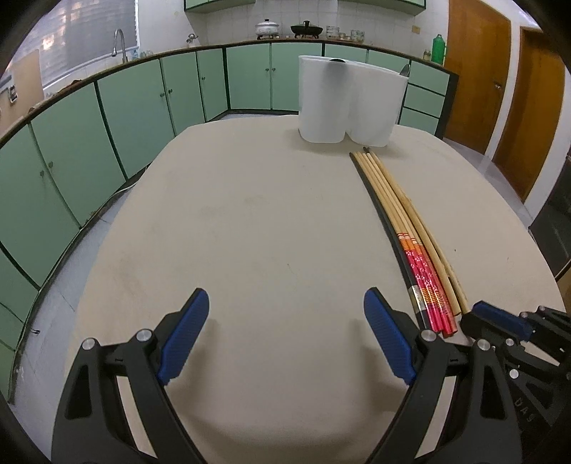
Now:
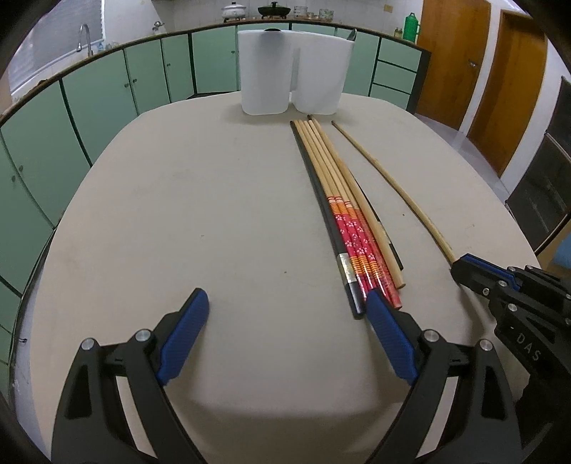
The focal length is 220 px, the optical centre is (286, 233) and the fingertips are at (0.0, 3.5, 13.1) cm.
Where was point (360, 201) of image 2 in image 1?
[423, 238]
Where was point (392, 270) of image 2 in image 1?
[450, 300]
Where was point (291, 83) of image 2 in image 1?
[349, 114]
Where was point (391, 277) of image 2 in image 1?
[450, 306]
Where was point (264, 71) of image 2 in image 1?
[328, 102]
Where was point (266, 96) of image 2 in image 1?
[326, 126]
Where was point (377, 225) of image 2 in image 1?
[438, 260]
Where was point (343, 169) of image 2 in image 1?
[407, 206]
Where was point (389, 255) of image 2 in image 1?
[448, 287]
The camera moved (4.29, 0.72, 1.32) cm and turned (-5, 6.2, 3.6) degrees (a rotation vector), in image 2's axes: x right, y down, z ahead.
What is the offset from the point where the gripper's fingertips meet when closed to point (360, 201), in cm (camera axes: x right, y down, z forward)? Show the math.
Match in image 1: (423, 238)
Lens distortion: too large to triangulate
Depth ≈ 15.9 cm
Right of the camera ≈ 5.6 cm
Down from the camera ≈ -2.4 cm
Offset = (right, down, depth) − fingertips = (5.6, -2.4, 15.9) − (0.0, 3.5, 13.1) = (5.6, -5.9, 2.8) cm
Between the fingers? no
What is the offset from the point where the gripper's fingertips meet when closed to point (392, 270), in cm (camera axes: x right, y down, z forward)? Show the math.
Match in image 1: (450, 300)
Lens distortion: too large to triangulate
Depth ≈ 12.4 cm
Right of the camera ≈ 6.5 cm
Down from the camera ≈ 2.3 cm
Offset = (right, down, depth) − fingertips = (6.5, 2.3, 12.4) − (0.0, 3.5, 13.1) = (6.5, -1.2, -0.7) cm
Between the fingers? no
